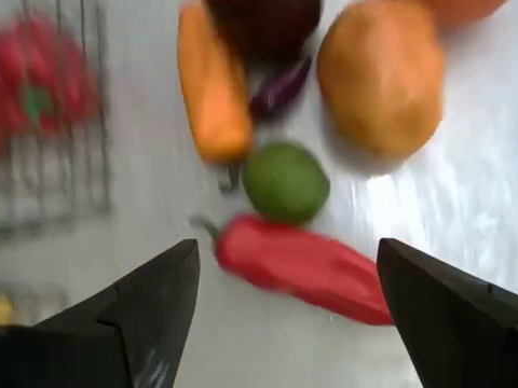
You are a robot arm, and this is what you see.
Reading the photo as a north-up map, which of the small red pepper at 297,263 or the carrot at 210,66 would you reach first when walking in from its southern edge?
A) the small red pepper
B) the carrot
Answer: A) the small red pepper
If you cropped inward from the right edge of this photo, which would be cut off first, the small red pepper at 297,263 or the carrot at 210,66?
A) the carrot
B) the small red pepper
Answer: B) the small red pepper
If the carrot at 210,66 were mistakenly moved to exactly where the small red pepper at 297,263 is, would it shift to the left or right?
A) right
B) left
Answer: A) right
